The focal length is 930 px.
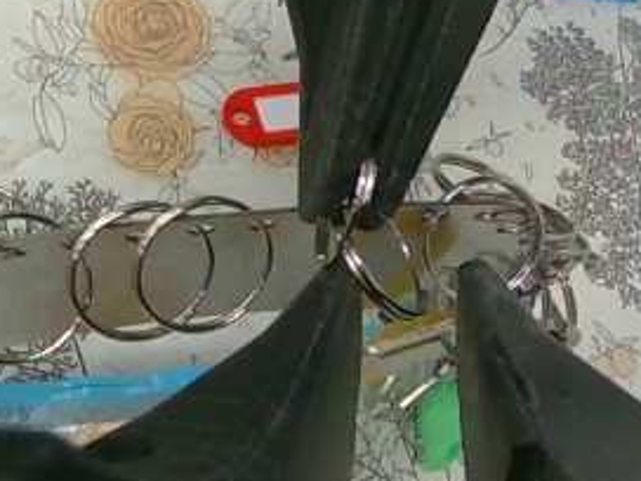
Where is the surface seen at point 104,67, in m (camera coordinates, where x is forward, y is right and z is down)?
(0.294, -0.067, -0.055)

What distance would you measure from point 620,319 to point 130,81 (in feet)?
0.592

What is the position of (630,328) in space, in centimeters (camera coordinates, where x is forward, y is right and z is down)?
(31.0, 10.6, 3.0)

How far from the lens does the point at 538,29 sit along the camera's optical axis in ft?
1.156

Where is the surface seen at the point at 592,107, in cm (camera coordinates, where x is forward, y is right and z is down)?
(34.4, 10.5, -5.1)

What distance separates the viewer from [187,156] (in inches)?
11.41

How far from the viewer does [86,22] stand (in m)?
0.298

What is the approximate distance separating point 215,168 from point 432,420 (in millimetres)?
101

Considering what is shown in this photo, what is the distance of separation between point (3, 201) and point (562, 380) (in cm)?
20.9

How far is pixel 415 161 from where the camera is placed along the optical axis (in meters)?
0.132

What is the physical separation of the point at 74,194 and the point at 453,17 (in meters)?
0.177

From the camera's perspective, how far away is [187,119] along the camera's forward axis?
0.295 meters

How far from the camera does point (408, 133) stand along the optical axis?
0.423 ft

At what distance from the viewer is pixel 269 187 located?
11.56 inches

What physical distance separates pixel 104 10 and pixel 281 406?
24.0cm

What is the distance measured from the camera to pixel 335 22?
0.441ft

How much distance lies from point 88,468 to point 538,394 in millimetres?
62

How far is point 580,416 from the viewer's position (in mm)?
85
